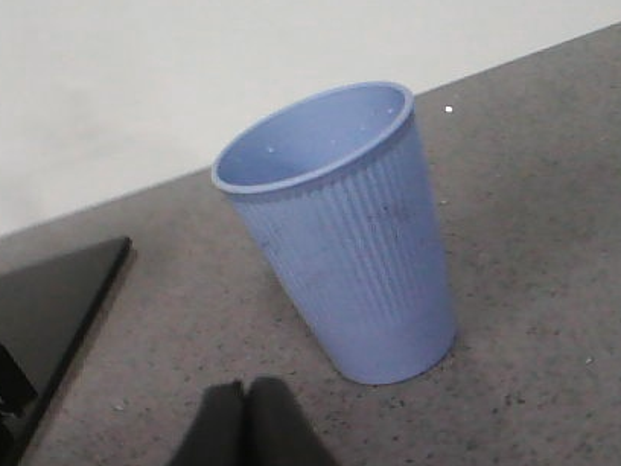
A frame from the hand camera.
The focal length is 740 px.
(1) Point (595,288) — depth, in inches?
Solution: ~12.4 inches
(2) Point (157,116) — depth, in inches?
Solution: ~23.9 inches
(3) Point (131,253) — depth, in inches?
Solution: ~20.4 inches
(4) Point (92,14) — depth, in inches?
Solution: ~22.5 inches
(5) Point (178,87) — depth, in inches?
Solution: ~23.4 inches
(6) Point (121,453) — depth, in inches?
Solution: ~13.2 inches
